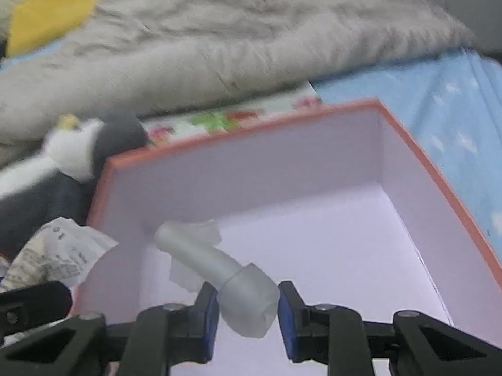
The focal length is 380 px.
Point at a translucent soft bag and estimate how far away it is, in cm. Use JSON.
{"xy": [233, 279], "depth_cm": 13.6}
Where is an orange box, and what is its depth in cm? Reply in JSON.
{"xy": [480, 236], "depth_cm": 22.9}
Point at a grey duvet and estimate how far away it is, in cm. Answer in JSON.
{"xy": [239, 30], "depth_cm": 77.1}
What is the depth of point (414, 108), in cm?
55.7
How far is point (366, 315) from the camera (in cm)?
33.4
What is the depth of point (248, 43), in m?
0.674
